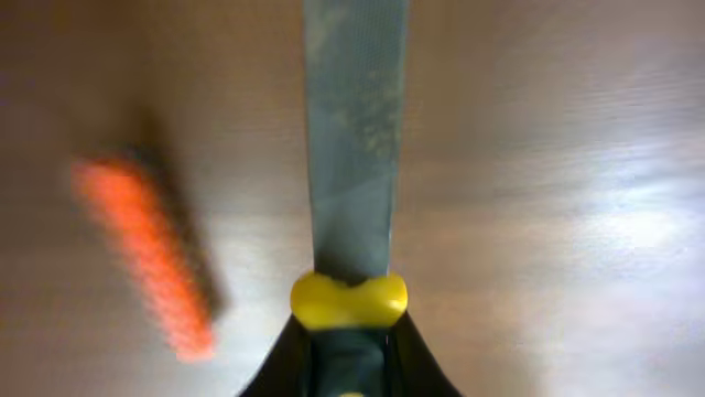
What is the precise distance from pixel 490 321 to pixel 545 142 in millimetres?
112

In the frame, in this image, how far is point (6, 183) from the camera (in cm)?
18.8

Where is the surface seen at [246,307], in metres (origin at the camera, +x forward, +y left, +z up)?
(0.220, 0.067, -0.066)

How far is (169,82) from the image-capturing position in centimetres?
15.5

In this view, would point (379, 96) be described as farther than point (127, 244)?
No

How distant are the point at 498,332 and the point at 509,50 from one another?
0.162 m

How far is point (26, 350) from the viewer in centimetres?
25.7

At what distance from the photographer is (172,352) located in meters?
0.248

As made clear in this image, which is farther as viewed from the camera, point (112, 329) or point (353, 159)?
point (112, 329)

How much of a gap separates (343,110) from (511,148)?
0.121 meters

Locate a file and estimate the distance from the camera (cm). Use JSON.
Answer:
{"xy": [350, 145], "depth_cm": 6.4}

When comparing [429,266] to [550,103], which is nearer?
[550,103]

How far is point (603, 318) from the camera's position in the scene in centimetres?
20.6

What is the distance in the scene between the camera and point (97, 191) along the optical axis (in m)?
0.186

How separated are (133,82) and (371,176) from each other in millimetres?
143

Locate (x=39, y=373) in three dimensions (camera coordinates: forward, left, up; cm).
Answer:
(27.1, 24.1, -13.3)

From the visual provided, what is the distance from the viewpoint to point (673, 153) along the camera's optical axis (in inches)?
6.13

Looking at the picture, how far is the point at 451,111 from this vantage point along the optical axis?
0.153m
